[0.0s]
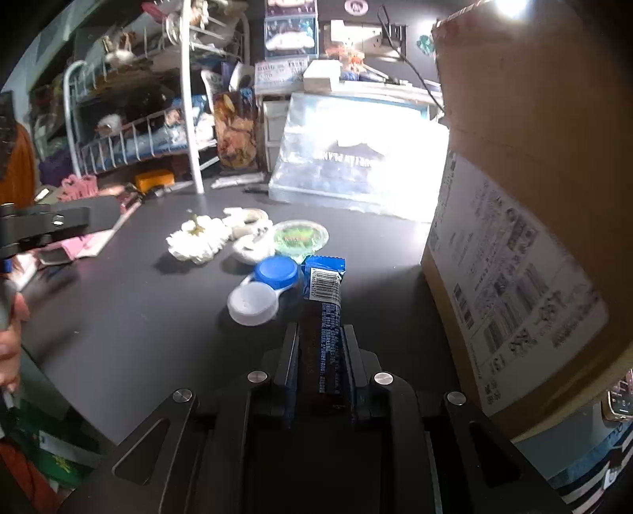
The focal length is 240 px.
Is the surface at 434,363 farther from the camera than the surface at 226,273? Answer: nope
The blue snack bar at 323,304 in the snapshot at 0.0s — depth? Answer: approximately 12.8 cm
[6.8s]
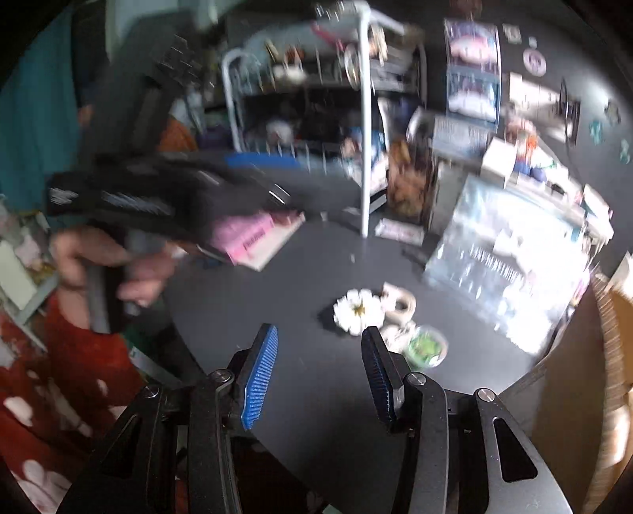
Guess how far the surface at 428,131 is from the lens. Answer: approximately 32.9 cm
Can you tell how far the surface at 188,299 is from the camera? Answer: approximately 32.7 cm
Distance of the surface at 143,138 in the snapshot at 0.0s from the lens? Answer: approximately 28.1 cm
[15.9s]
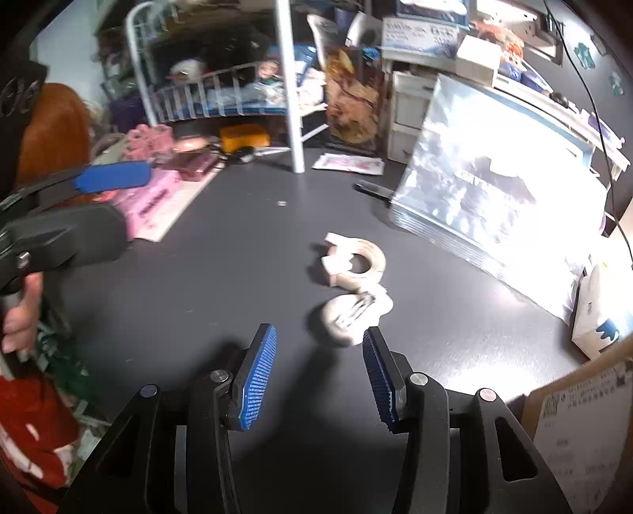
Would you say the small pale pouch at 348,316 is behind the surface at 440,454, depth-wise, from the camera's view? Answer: yep
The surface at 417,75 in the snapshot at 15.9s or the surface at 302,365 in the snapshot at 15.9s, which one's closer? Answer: the surface at 302,365 in the snapshot at 15.9s
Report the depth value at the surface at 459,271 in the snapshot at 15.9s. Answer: approximately 17.8 cm
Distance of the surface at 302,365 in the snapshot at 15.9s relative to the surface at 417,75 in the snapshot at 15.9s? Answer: approximately 31.1 cm
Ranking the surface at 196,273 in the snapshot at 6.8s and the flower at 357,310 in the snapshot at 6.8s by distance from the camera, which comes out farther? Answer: the surface at 196,273 in the snapshot at 6.8s
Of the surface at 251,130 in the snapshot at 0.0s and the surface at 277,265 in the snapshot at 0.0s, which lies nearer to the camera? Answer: the surface at 277,265 in the snapshot at 0.0s
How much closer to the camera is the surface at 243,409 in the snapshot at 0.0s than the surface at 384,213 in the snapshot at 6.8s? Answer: 39.1 cm
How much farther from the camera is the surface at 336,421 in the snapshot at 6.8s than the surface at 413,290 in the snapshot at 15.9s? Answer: 2.6 cm
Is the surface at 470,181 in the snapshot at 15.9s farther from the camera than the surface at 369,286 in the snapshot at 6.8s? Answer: nope
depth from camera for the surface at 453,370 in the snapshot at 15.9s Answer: approximately 13.0 cm
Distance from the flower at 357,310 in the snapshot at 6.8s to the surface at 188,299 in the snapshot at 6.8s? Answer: approximately 24.4 cm
